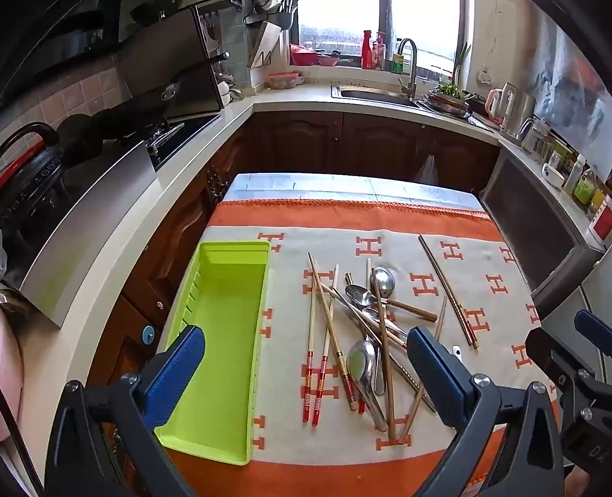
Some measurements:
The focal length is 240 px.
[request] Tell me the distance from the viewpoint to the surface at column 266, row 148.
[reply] 0.946 meters.
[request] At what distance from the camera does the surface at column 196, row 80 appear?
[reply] 0.624 meters.
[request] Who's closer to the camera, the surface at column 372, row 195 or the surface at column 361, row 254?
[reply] The surface at column 361, row 254.
